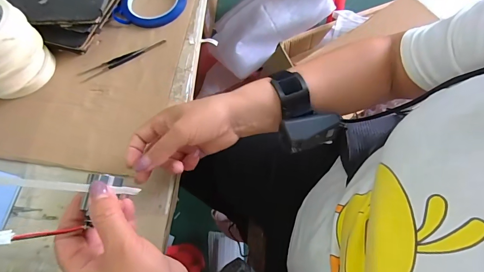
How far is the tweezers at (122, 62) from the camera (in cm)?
44.8
